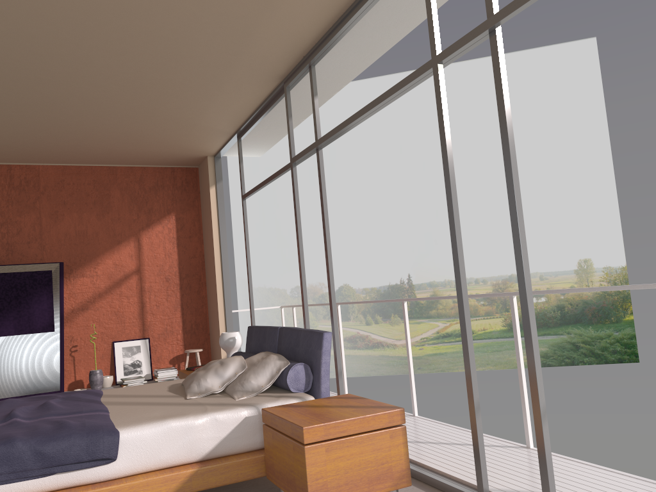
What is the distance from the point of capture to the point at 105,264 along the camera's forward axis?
24.4 ft

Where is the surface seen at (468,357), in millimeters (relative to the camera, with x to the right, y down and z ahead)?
(736, 585, 2974)

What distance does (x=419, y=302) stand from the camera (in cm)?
2348

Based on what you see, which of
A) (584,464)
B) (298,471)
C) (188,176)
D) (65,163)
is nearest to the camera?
(298,471)

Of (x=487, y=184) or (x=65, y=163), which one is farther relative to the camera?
(x=487, y=184)

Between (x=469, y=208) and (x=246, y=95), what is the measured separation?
18.9m

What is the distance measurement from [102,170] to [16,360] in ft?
8.54

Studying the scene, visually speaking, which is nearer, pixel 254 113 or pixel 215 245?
pixel 254 113

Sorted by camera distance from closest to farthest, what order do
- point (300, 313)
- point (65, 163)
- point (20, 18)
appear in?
point (20, 18), point (65, 163), point (300, 313)

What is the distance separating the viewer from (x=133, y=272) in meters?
7.56

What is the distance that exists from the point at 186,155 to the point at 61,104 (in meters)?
2.28

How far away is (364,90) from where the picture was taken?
970 inches

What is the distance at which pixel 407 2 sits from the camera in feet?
13.1

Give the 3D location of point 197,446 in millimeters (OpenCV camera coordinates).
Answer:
(-722, 1112, 3144)

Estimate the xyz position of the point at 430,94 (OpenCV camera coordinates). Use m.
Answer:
(4.30, -6.37, 23.90)

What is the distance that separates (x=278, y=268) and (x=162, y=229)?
17398 millimetres

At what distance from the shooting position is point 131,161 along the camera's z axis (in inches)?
297

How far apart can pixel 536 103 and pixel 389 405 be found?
879 inches

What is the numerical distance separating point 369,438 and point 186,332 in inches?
213

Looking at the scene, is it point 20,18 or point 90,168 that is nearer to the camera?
point 20,18

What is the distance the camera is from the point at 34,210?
715 cm

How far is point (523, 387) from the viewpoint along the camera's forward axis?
3.69m

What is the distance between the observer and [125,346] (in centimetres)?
739
